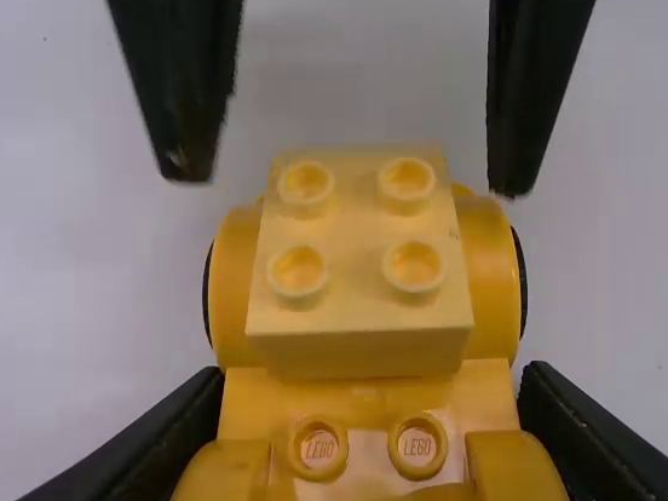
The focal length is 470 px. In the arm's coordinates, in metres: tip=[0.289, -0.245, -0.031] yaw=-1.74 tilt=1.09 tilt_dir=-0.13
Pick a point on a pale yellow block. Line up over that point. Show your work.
Pale yellow block: pixel (358, 253)
Going straight down, the gripper lands at: (377, 391)
Error right in the picture ≈ 0.000 m
Error up in the picture ≈ 0.011 m
Picture right, in the arm's axes = (cos(yaw), sin(yaw)) = (cos(-1.74), sin(-1.74)) = (-0.168, -0.986)
Picture up, in the arm's axes = (-sin(yaw), cos(yaw)) = (0.986, -0.168)
Move = error right × picture right + error up × picture up = 0.000 × (-0.168, -0.986) + 0.011 × (0.986, -0.168) = (0.011, -0.002) m
Target = tip + move = (0.289, -0.245) + (0.011, -0.002) = (0.300, -0.247) m
Length of the move = √(0.011² + (-0.002)²) = 0.011 m
Lined up before moving (within 0.02 m)? 0.011 < 0.02, so yes
